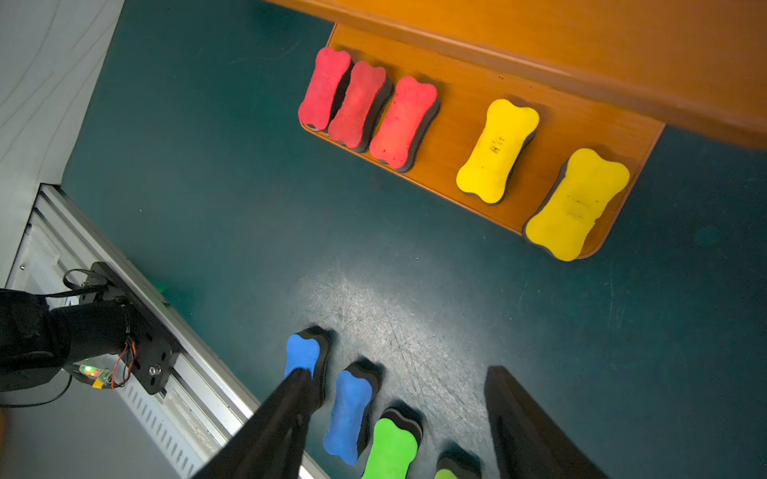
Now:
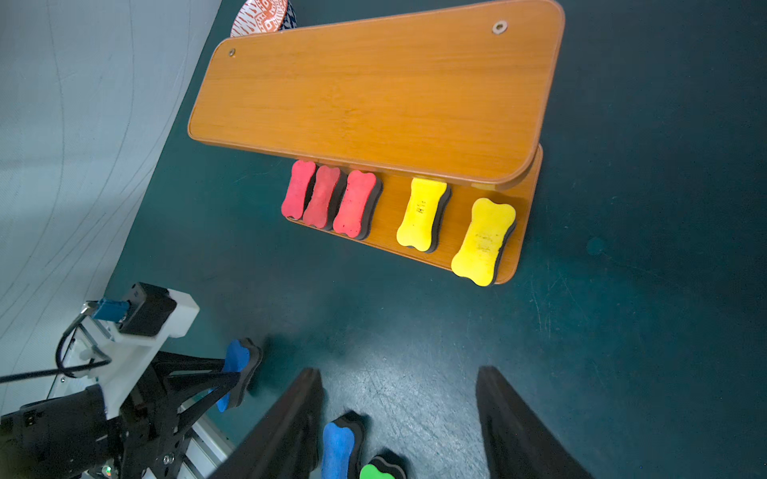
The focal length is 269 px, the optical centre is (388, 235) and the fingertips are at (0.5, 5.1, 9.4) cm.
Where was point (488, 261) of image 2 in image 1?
[577, 231]
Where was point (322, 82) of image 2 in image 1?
out of view
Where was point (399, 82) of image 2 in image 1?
out of view
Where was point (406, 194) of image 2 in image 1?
[476, 124]
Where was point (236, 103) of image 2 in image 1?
out of view
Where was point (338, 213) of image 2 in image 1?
[377, 132]
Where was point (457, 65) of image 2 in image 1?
out of view
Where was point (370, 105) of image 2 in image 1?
out of view
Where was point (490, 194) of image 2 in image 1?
[595, 145]
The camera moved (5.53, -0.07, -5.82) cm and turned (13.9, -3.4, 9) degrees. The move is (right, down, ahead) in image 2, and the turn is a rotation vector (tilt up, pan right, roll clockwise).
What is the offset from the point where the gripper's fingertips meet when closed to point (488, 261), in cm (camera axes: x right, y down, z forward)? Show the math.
In image 1: (577, 231)
Lens distortion: small
Without the rotation = (577, 231) rotated by (-13.9, 3.4, -9) degrees = (607, 265)
Parallax in x = 607 − 488 = 119 px
Pixels from centre = 607 − 388 = 219 px
Depth = (focal length × move right − pixels from centre × move ahead) / parallax = (269 × 5.53 − 219 × (-5.82)) / 119 = (1487.57 − (-1274.58)) / 119 = 2762.15 / 119 = 23.2 cm
Right of the camera = (x − centre x) × depth / focal length = (488 − 388) × 23.2 / 269 = 8.6 cm
Down from the camera = (y − centre y) × depth / focal length = (261 − 235) × 23.2 / 269 = 2.2 cm
Offset = (right, down, depth) − fingertips = (8.6, 2.2, 23.2) − (0.5, 5.1, 9.4) = (8.1, -2.9, 13.8) cm
If I closed now, would that point be between the fingertips? no
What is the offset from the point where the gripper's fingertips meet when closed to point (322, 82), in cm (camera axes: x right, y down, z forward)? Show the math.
In image 1: out of view, so can't triangulate
Estimated depth ≈ 19.3 cm
Right of the camera ≈ -4.7 cm
Down from the camera ≈ -10.3 cm
Offset = (right, down, depth) − fingertips = (-4.7, -10.3, 19.3) − (0.5, 5.1, 9.4) = (-5.2, -15.4, 9.9) cm
If I closed now, would that point be between the fingertips? no
